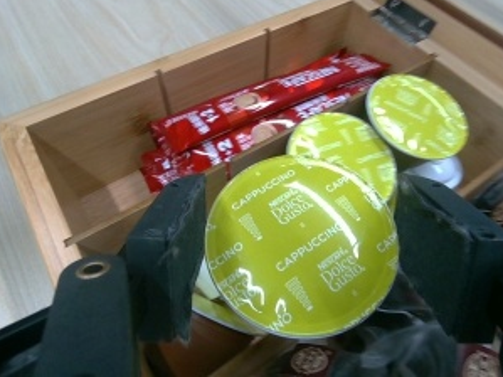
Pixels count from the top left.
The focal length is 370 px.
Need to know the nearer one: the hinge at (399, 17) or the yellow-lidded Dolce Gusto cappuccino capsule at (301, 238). Looks like the yellow-lidded Dolce Gusto cappuccino capsule.
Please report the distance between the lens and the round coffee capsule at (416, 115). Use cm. The camera is 18.2 cm from the round coffee capsule at (416, 115).
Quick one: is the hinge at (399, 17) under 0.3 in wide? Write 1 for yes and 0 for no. 0
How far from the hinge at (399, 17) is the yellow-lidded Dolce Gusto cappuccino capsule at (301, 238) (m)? Close to 0.200 m.
